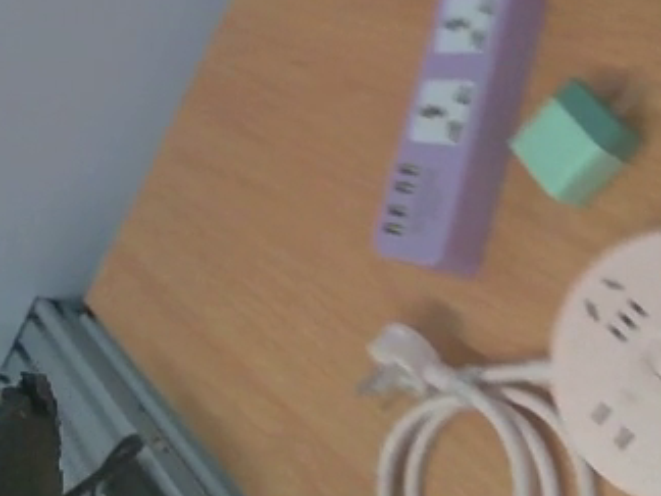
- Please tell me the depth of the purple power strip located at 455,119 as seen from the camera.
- About 39.2 centimeters.
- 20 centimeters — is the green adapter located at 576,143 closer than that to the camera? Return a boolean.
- False
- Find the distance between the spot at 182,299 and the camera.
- About 57.4 centimeters.
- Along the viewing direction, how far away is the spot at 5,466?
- About 8.7 centimeters.
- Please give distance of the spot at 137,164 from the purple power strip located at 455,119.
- About 39.2 centimeters.
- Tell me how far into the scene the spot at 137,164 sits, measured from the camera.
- About 71.0 centimeters.
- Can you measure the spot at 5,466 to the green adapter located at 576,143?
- About 30.2 centimeters.
